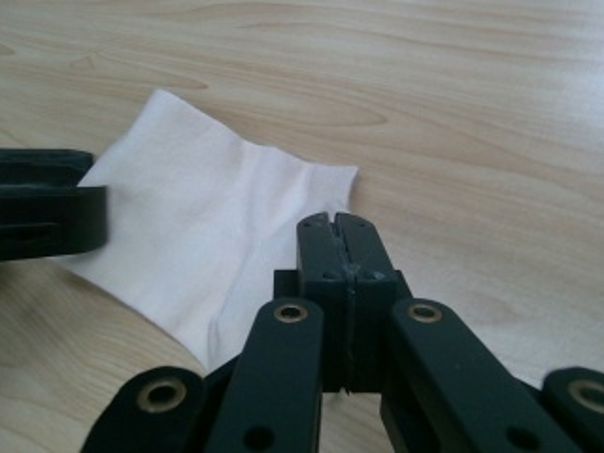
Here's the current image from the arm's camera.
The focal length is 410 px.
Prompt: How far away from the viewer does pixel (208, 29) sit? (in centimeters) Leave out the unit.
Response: 23.9

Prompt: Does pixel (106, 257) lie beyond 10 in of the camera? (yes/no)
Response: no

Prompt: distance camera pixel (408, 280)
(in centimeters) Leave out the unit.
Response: 13.7

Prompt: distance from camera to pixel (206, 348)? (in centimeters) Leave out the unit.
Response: 13.1

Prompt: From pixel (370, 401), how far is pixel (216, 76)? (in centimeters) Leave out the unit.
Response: 17.4

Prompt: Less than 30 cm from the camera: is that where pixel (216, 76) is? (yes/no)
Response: yes

